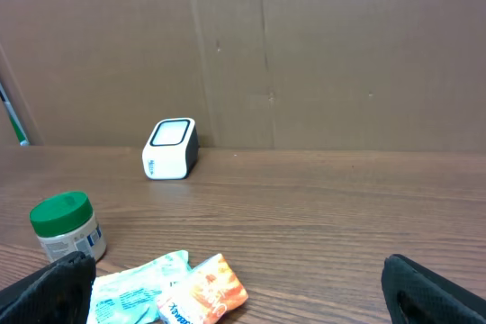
The jar should sit in the middle of the final image. Trimming is not allowed, only adding canvas: which side, left or right? left
For the quickest grab of the jar, should the gripper parked at the left or right edge of the picture be used? left
